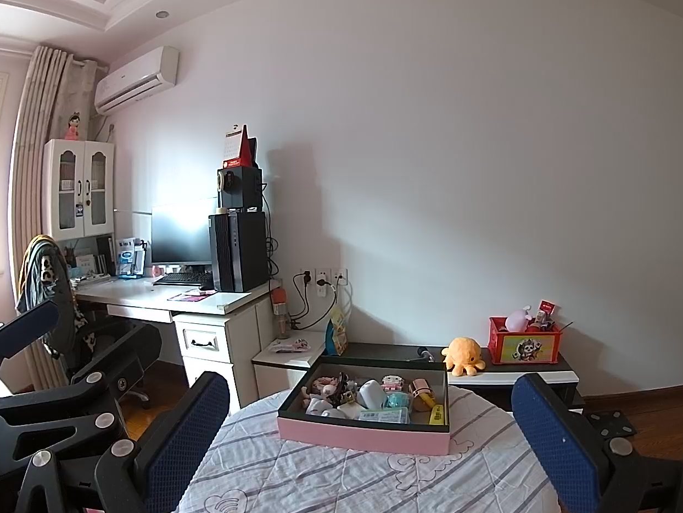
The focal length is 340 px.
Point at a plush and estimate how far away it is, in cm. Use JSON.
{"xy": [463, 356], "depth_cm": 139.1}
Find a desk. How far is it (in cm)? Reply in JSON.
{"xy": [177, 297], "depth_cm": 145.4}
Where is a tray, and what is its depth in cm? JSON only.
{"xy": [364, 434], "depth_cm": 49.3}
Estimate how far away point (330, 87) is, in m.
1.590
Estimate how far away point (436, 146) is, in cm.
155.2
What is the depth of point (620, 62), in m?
1.233
